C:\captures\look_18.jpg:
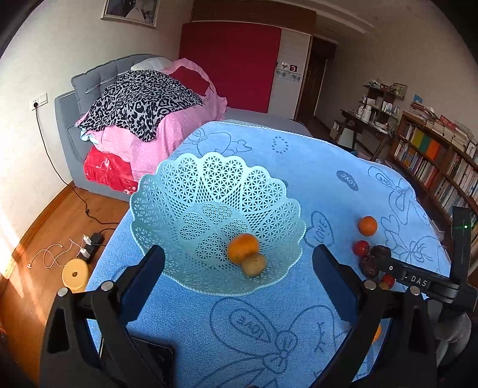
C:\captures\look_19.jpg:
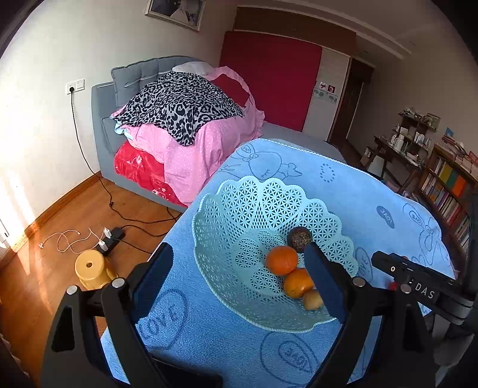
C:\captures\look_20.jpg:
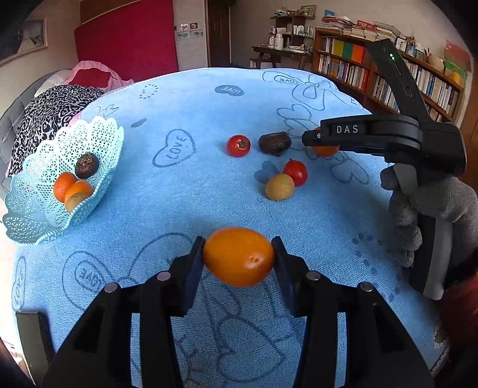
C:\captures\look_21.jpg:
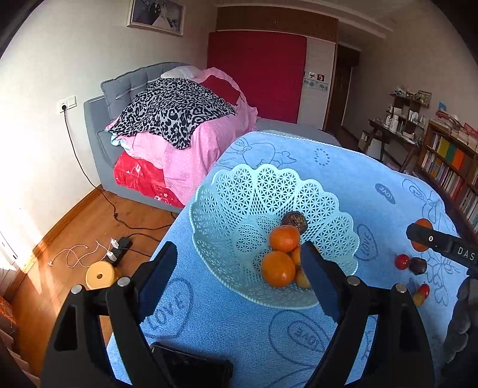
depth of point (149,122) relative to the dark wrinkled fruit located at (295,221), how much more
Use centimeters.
approximately 79.0cm

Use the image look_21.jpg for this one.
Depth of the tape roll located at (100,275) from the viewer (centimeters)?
approximately 70.4cm

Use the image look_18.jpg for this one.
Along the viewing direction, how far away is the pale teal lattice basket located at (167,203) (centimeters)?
approximately 24.8cm

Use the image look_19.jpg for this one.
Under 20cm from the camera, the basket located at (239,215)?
nope

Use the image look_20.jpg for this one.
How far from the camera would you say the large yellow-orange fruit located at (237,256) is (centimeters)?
approximately 9.9cm

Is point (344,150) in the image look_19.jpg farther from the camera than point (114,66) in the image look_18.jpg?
yep

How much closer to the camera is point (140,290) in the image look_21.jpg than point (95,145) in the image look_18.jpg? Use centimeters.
98.3cm

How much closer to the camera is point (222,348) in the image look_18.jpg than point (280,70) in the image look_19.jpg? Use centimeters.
252.8cm

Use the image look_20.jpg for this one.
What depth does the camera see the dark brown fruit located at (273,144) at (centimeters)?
approximately 21.0cm

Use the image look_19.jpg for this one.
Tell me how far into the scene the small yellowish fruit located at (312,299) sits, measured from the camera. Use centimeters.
approximately 16.1cm

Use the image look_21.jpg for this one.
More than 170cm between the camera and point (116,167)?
nope

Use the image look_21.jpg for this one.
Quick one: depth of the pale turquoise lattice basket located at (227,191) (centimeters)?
approximately 26.7cm

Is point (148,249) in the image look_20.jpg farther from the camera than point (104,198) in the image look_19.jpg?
nope

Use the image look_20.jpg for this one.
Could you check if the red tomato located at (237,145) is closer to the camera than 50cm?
yep

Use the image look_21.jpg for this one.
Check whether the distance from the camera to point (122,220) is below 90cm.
nope

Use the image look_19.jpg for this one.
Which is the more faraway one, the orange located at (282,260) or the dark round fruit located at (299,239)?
the dark round fruit

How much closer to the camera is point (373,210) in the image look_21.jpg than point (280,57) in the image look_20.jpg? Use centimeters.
211.6cm

